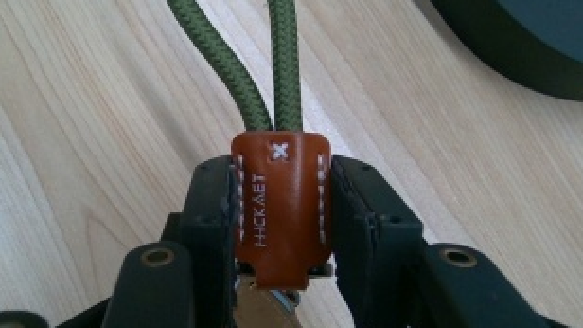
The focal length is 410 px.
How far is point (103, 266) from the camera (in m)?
0.170
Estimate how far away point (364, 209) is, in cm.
8.1
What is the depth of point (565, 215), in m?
0.177
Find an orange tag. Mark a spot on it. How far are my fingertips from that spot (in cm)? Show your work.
Where the fingertips would meet: at (279, 198), depth ≈ 11.2 cm
Orange tag: at (282, 160), depth ≈ 9.7 cm
Ahead = object depth - fingertip depth = 9.7 - 11.2 = -1.5 cm
Right of the fingertips ≈ 0.0 cm
Down from the fingertips ≈ -1.0 cm
Total distance = √(ahead² + right² + down²) = √((-1.5)² + 0.0² + (-1.0)²) = 1.8 cm
